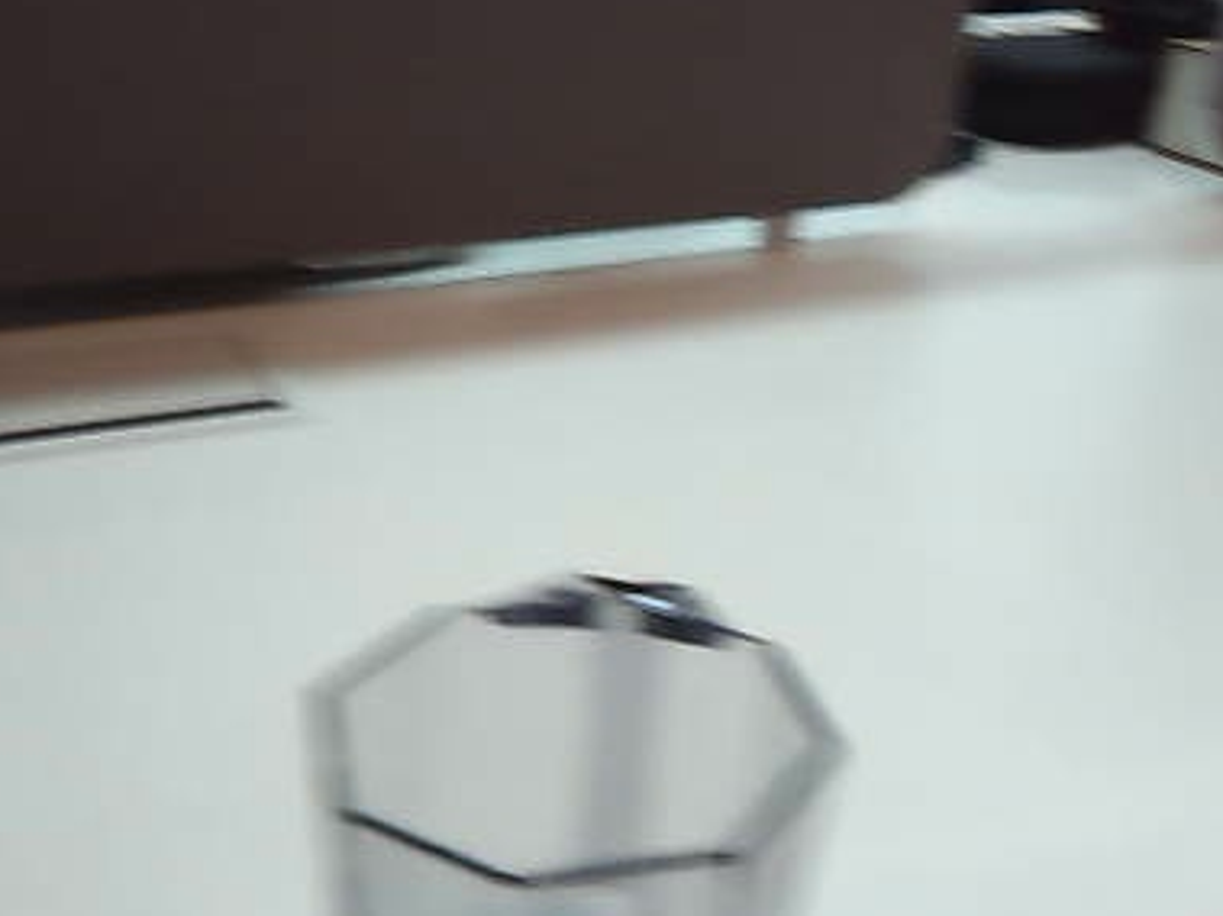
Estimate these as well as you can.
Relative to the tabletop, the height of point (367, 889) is 91 mm.
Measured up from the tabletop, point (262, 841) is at 0 mm.
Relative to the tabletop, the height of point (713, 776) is 74 mm.
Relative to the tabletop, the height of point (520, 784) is 62 mm.
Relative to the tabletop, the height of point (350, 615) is 0 mm.
